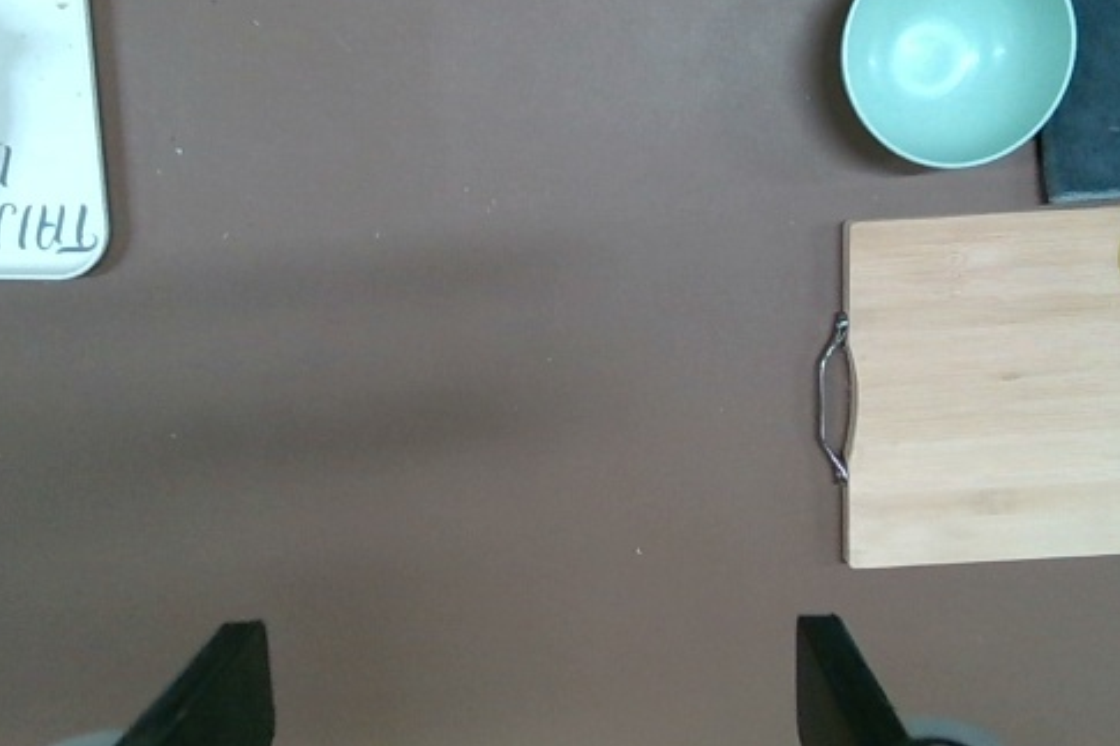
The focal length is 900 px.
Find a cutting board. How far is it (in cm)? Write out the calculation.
Position in the image: (1031, 416)
Endpoints: (1077, 209), (1093, 556)
Apparent size = sqrt((1093 - 1077)^2 + (556 - 209)^2) = 347 px
Actual size: about 23.5 cm
Depth = focal length * actual size / apparent size = 900 * 23.5 / 347 = 61.0 cm
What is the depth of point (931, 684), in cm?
62.7
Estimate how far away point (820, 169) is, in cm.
56.3
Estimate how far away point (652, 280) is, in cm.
57.6
